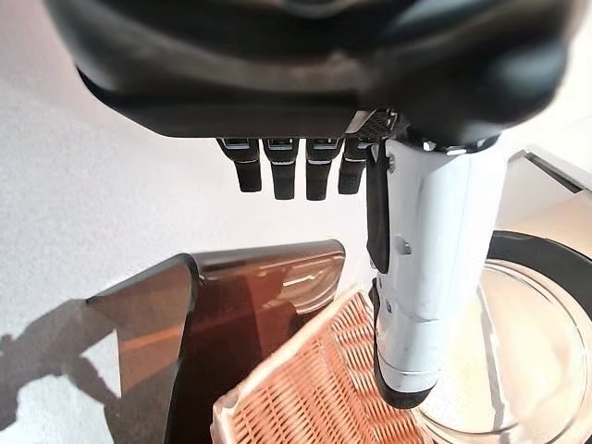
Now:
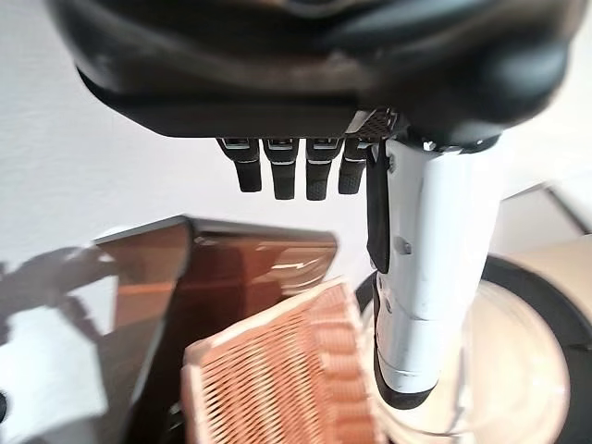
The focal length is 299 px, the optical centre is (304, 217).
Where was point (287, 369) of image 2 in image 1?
[319, 399]
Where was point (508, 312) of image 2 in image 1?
[529, 289]
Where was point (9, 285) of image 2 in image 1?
out of view
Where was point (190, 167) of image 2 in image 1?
[175, 203]
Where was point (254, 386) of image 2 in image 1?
[290, 427]
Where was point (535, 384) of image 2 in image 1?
[573, 358]
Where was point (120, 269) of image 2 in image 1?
[121, 324]
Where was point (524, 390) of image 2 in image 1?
[563, 367]
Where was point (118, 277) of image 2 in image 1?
[121, 332]
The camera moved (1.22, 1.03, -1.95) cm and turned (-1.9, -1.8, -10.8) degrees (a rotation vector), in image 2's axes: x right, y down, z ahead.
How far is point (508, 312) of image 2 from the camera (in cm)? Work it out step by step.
Match in image 1: (529, 289)
Lens distortion: small
Without the rotation = (529, 289) rotated by (1.9, 1.8, 10.8) degrees = (525, 322)
Disparity in x = 525 - 508 = 17 px
Pixels from centre = 525 - 304 = 221 px
Depth = (focal length * move right - pixels from centre * move ahead) / disparity = (299 * 1.22 - 221 * (-1.95)) / 17 = (364.78 - (-430.95)) / 17 = 795.73 / 17 = 46.8 cm
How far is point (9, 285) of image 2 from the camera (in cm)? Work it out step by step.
Match in image 1: out of view, so can't triangulate
Depth by eye ≈ 43.3 cm
